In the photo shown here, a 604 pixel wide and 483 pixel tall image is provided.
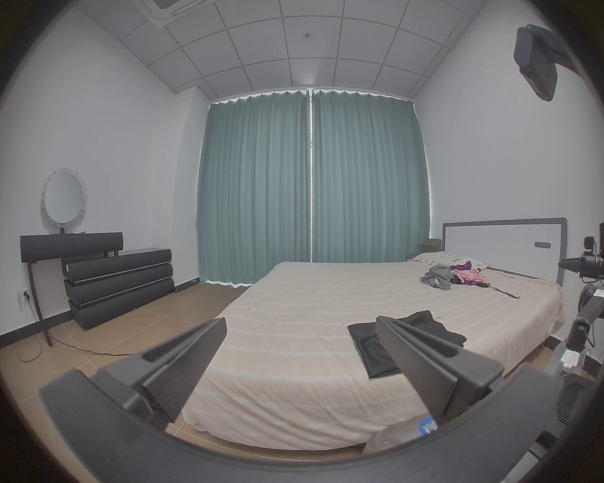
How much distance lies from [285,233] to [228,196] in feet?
3.09

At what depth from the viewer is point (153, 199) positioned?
5.304 ft

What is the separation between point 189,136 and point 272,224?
1.73 m

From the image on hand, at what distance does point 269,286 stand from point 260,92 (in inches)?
109.72

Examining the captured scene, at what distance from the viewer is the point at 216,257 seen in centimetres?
212.8

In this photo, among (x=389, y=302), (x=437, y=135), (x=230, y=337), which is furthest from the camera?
(x=437, y=135)

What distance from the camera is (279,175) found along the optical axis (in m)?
2.00

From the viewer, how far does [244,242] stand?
2087 millimetres

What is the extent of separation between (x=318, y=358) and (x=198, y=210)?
2.43 metres

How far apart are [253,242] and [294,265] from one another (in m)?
0.76

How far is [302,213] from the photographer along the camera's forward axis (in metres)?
2.01

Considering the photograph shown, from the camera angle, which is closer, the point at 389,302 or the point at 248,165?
the point at 389,302

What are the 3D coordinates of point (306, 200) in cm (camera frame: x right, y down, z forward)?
(6.0, -51.1, 199.9)

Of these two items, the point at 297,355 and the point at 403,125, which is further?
the point at 403,125

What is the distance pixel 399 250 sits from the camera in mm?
1983

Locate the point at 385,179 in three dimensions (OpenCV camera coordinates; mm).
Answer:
(1099, -815, 1923)

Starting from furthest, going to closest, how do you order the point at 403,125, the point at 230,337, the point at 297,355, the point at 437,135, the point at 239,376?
the point at 403,125, the point at 437,135, the point at 230,337, the point at 297,355, the point at 239,376

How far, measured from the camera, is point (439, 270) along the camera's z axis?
815 millimetres

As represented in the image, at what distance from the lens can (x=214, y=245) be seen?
2117 millimetres

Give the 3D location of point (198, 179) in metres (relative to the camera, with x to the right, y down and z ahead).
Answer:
(-1.513, -0.909, 2.060)

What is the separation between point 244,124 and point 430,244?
121.92 inches

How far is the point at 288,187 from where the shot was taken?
2003mm

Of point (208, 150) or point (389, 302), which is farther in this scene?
point (208, 150)
